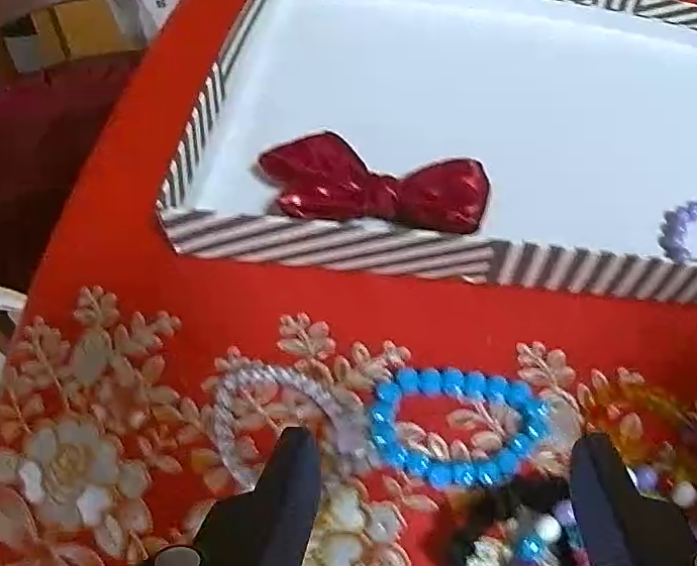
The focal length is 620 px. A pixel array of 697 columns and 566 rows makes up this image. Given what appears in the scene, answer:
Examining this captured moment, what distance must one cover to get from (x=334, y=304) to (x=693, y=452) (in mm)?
172

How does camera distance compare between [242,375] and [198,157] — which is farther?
[198,157]

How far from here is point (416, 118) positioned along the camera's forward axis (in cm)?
33.5

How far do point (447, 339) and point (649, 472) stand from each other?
0.337ft

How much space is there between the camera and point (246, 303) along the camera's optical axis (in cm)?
28.0

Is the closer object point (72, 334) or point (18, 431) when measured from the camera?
point (18, 431)

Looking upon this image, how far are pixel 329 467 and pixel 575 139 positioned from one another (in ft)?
0.72

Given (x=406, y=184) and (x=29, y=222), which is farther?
(x=29, y=222)

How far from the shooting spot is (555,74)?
1.167 feet

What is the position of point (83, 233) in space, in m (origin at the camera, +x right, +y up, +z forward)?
(-0.140, 0.026, 0.307)

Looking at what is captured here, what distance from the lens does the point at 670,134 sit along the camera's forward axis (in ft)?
1.07

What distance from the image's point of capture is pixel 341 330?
0.889ft

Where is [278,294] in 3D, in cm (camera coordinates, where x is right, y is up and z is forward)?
(-3.2, -0.5, 28.2)

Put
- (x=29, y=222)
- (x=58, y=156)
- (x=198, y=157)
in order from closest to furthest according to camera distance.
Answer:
(x=198, y=157) → (x=29, y=222) → (x=58, y=156)

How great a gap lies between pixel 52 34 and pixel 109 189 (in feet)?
4.00

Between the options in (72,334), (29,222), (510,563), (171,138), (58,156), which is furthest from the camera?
(58,156)

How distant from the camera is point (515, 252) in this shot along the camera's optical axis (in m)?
0.25

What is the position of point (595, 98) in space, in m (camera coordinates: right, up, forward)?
(0.146, 0.113, 0.344)

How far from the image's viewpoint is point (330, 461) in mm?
239

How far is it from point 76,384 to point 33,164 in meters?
0.64

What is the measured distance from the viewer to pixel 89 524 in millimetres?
228

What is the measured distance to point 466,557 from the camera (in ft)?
0.69

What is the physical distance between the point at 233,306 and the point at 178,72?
181mm
